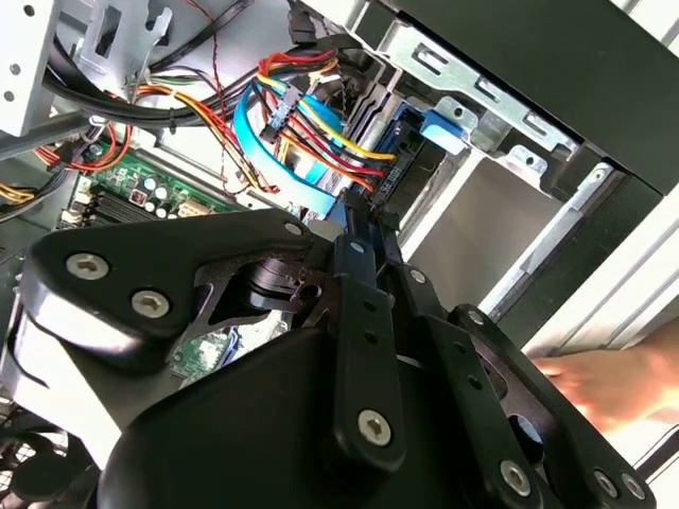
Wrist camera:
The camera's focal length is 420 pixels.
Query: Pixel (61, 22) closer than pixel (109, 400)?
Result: no
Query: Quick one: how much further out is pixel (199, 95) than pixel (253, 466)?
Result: 23.2 centimetres
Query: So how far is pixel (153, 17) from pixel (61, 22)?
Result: 8.7 centimetres
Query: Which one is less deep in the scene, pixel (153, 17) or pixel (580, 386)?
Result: pixel (153, 17)
